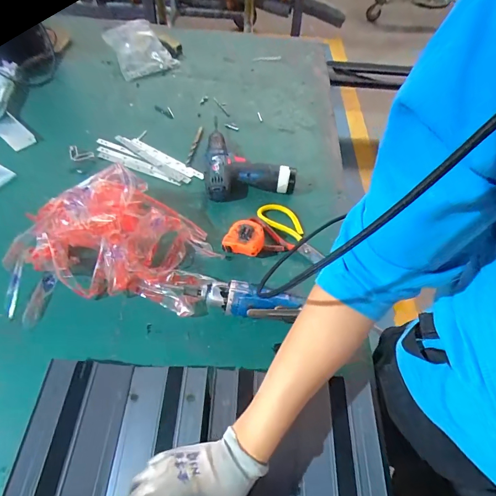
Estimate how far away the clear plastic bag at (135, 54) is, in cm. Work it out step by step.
Edge pixels: (125, 22), (154, 74)
Real span ≈ 16.7 cm
Apparent span = √((154 - 125)² + (74 - 22)²) = 60 px
Focal length ≈ 330 px
Depth = focal length × real span / apparent span = 330 × 16.7 / 60 = 91.8 cm
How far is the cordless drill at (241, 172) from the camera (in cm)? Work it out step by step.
Edge pixels: (204, 170), (295, 170)
Real span ≈ 19.9 cm
Apparent span = 295 - 204 = 91 px
Depth = focal length × real span / apparent span = 330 × 19.9 / 91 = 72.2 cm
